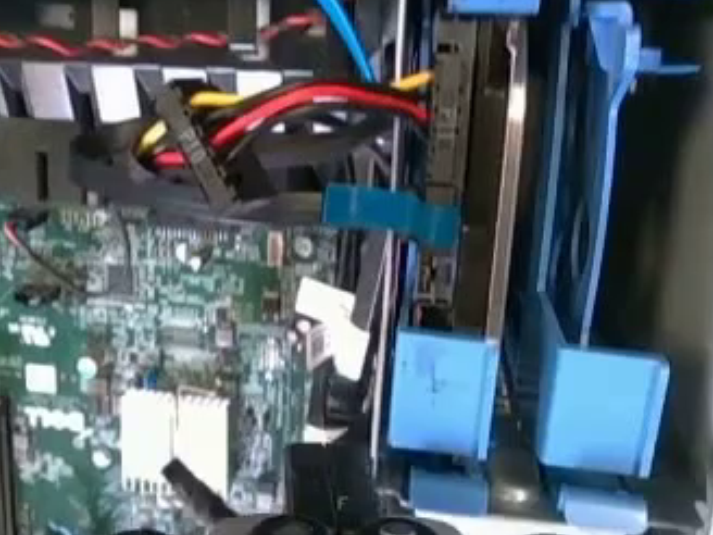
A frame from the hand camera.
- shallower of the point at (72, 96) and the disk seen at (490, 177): The disk seen at (490, 177).
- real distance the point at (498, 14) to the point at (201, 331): 21.0 cm.
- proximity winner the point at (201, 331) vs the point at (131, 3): The point at (131, 3).
